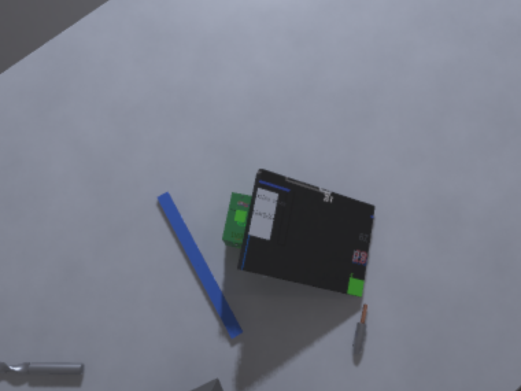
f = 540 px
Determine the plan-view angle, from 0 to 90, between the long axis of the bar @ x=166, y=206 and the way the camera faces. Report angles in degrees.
32
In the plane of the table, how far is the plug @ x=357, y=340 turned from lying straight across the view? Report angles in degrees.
76
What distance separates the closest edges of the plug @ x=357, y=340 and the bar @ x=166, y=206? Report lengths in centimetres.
10.3
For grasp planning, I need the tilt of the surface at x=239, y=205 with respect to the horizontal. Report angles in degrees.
0
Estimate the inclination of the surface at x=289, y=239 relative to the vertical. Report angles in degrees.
60
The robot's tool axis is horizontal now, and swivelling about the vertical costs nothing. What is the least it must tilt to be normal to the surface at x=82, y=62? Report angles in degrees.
90
